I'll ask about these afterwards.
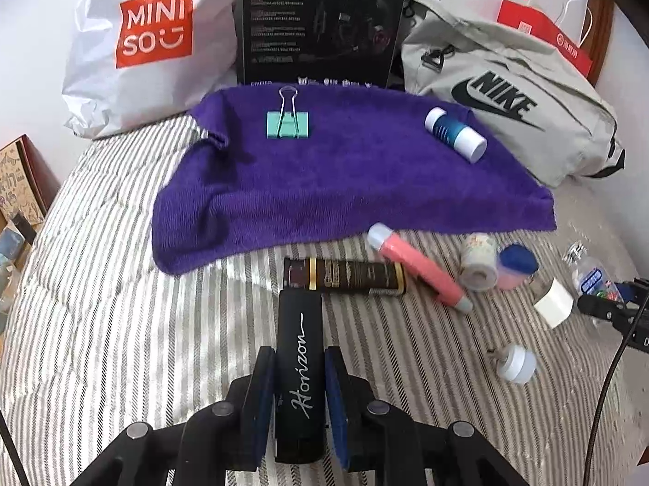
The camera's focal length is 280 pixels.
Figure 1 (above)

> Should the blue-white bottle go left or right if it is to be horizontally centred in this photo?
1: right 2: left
2
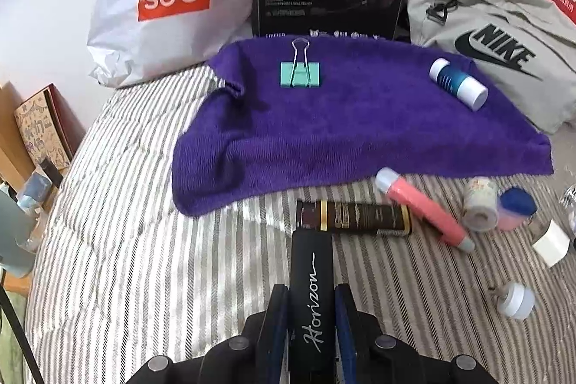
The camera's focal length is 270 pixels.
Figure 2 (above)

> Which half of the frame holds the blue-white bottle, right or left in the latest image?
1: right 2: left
1
